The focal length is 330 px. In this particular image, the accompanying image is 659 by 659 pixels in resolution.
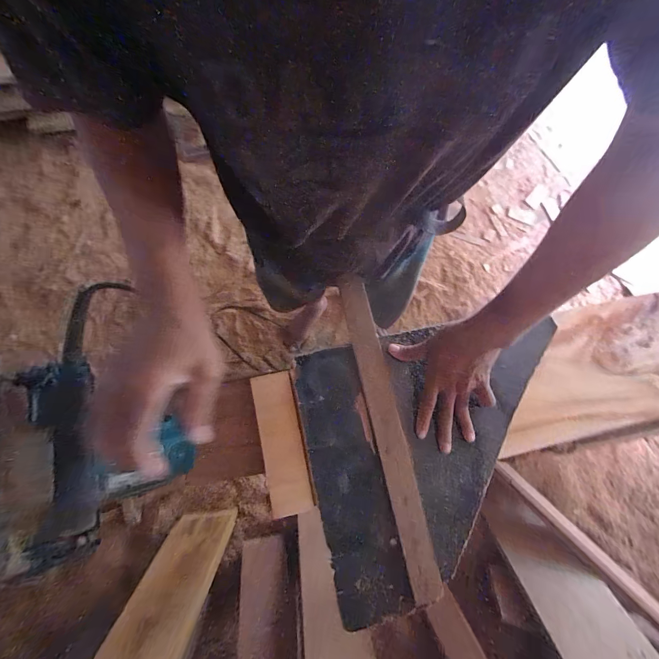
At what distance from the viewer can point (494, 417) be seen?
0.48 meters

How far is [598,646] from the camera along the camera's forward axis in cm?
70.6

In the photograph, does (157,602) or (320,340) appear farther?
(157,602)

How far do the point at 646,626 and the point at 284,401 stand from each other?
1014 millimetres

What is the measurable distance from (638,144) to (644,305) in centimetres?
40.0

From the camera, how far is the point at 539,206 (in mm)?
1441

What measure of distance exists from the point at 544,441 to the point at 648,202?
0.34m

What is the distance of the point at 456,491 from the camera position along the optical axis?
0.46 metres

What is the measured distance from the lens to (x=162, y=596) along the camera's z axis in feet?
2.65

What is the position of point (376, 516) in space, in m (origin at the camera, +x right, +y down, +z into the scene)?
(0.063, 0.247, 0.437)

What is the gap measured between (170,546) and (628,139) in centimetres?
121.7

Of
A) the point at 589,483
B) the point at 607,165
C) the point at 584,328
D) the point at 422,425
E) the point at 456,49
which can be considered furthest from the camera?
the point at 589,483

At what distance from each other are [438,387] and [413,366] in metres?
0.05

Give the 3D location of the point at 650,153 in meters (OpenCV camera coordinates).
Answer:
(0.254, -0.139, 0.261)

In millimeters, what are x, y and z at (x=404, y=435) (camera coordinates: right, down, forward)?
(104, 148, 462)

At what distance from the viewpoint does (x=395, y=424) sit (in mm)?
467

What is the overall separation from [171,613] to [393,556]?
670 millimetres

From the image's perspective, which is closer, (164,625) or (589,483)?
(164,625)

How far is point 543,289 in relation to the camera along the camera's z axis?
34.6 centimetres

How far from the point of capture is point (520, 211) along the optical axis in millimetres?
1450

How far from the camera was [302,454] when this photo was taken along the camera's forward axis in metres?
0.45

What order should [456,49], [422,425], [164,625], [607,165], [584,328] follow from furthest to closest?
[164,625] → [584,328] → [422,425] → [607,165] → [456,49]

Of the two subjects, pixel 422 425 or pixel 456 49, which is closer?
pixel 456 49
